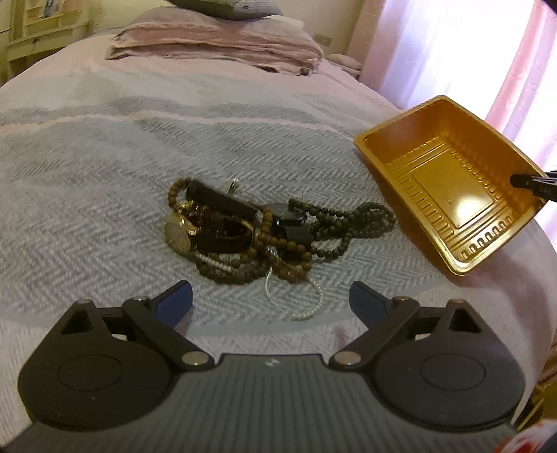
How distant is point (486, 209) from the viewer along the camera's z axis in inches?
10.66

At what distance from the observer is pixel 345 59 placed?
1.59 m

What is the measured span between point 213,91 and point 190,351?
0.48 m

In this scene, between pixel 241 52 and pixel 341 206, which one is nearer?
pixel 341 206

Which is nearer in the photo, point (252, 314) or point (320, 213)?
point (252, 314)

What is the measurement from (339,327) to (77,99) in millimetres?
512

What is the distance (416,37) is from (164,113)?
171.8cm

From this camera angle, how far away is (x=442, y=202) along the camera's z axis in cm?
30.8

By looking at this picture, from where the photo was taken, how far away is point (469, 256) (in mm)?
247

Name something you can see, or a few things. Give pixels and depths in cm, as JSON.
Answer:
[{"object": "herringbone bedspread", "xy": [104, 195], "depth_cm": 19.3}]

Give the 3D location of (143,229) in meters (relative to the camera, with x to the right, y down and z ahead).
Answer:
(-0.100, 0.006, 0.186)

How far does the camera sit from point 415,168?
1.177 feet

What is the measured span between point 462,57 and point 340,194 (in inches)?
56.59

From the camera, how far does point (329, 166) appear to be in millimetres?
323

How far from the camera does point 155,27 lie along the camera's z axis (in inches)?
21.85

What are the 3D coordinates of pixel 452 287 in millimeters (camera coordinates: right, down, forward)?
(178, 64, 208)

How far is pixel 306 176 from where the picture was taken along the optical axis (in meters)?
0.31
